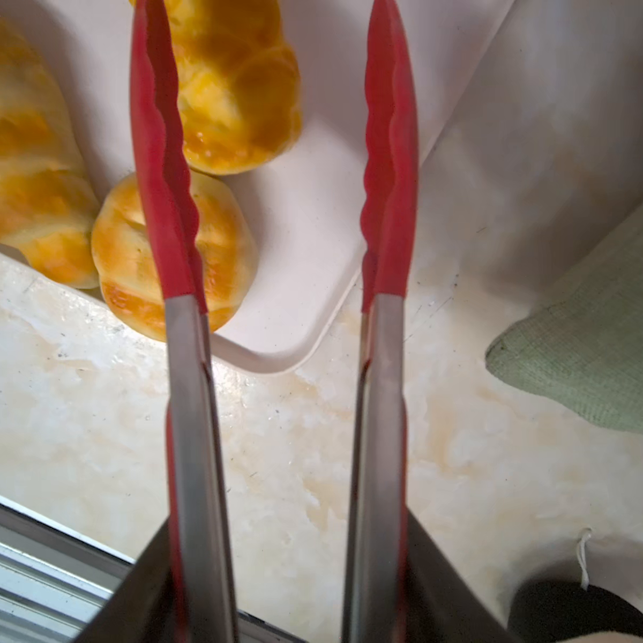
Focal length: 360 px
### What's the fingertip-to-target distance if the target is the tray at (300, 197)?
Roughly 15.1 cm.

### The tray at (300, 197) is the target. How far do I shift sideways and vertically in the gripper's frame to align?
0.7 cm to the right; 5.4 cm up.

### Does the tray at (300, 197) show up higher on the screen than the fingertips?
Yes.

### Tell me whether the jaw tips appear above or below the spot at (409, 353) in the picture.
Below.

